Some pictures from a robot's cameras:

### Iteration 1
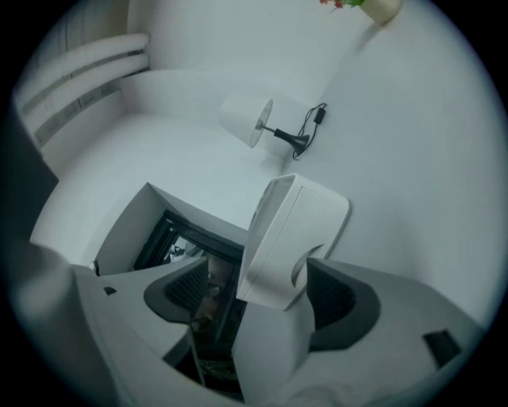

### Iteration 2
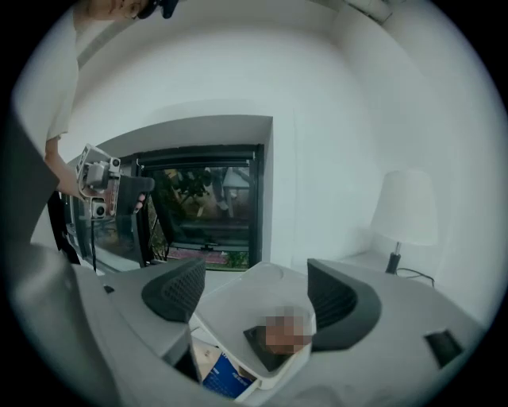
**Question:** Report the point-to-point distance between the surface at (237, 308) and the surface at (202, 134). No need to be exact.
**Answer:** 28 inches

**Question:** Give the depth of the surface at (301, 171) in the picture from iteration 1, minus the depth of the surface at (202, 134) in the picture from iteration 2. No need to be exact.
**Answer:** -7 inches

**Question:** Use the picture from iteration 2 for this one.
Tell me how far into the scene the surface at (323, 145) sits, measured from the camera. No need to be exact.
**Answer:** 17 inches

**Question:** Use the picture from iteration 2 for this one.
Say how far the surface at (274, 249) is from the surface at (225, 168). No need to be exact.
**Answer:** 24 inches

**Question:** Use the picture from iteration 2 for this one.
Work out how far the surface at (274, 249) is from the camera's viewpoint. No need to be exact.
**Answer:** 17 inches

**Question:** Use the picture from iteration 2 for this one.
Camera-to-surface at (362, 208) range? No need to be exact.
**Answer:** 18 inches

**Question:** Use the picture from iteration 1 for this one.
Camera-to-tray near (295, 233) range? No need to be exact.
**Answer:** 5 inches

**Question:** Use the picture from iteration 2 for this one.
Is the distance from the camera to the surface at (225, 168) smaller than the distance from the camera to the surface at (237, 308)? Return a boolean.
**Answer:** False

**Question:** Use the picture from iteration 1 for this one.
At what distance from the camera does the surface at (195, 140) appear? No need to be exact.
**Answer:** 27 inches

